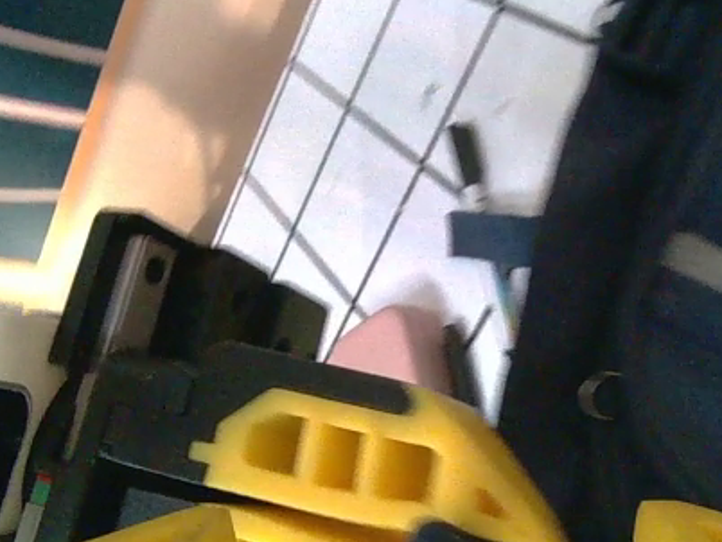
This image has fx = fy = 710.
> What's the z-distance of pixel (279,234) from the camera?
21.5 inches, roughly.
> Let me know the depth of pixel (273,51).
Roughly 23.6 inches from the viewpoint.
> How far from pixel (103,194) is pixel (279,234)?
roughly 7.9 inches
